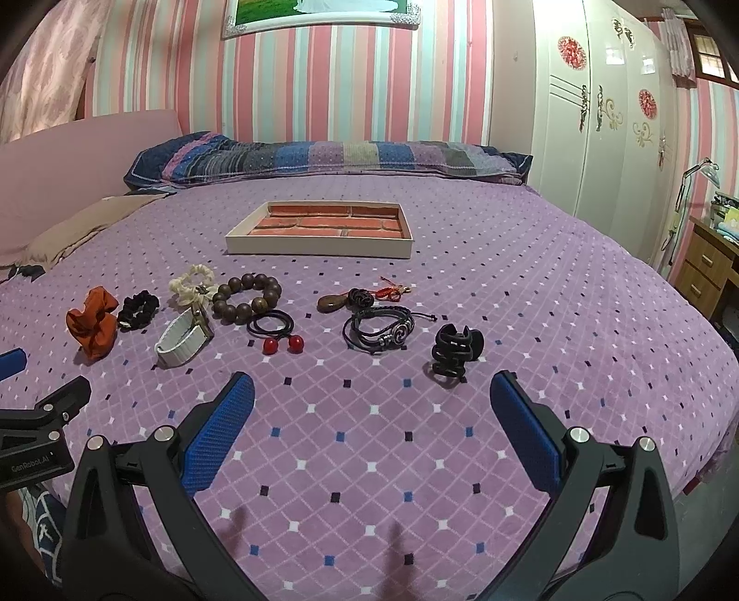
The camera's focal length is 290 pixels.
**How far is it from the spot at (334, 137) over to the spot at (598, 260) in inches? No need to be exact. Write numbers in words.**
Sixty-eight inches.

**If I'm looking through this camera, how far away is the spot at (362, 361) in inches? No need to be exact. Write numbers in words.**
Ten inches.

**Relative to the camera, is the spot at (332, 60) farther off than the spot at (484, 304)?**
Yes.

**please estimate depth for the spot at (334, 137)
Answer in inches. No need to be exact. Write numbers in words.**
Sixty-seven inches.

**What depth does the camera see the spot at (496, 370) at in inches? No need to be exact. Write numbers in words.**
Ten inches.

**What distance is there between the spot at (332, 60) and the spot at (312, 202) in inches? No need to be exact. Write numbers in words.**
Fifty-nine inches.

**Length of the straight line joining the spot at (484, 304) and the spot at (362, 361) in inches? No need to be exact. Write numbers in words.**
Seven inches.

**How far into the scene is the spot at (598, 260), counting from the camera in inches? No need to be exact. Write numbers in words.**
Twenty inches.

